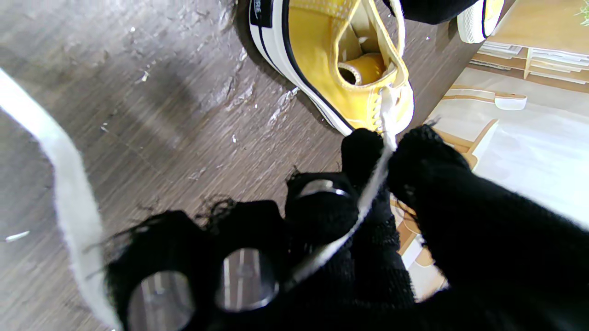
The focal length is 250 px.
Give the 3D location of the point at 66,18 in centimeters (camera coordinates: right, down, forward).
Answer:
(-8.8, -5.9, 9.6)

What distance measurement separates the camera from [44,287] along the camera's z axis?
0.437ft

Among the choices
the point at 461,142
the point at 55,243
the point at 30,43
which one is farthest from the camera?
the point at 461,142

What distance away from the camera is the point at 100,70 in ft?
0.365

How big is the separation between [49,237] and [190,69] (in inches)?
4.46

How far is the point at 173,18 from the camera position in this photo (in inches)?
4.88

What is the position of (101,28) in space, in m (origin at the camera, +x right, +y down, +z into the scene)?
(-0.081, -0.060, 0.105)

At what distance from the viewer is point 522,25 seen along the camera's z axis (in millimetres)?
479

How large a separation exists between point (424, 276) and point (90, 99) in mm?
426

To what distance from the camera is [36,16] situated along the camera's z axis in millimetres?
90

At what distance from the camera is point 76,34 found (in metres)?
0.100

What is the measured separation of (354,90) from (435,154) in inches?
3.83

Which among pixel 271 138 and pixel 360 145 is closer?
pixel 360 145

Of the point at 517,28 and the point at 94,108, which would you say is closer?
the point at 94,108

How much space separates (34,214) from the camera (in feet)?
0.379

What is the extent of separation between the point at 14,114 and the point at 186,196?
0.328ft

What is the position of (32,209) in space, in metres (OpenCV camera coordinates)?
(-0.120, 0.019, 0.114)

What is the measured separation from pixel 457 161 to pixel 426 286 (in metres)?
0.364

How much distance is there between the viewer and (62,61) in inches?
3.95

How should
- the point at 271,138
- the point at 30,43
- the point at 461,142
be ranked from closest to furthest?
the point at 30,43
the point at 271,138
the point at 461,142

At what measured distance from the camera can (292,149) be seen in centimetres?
25.9

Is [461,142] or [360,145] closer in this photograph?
[360,145]
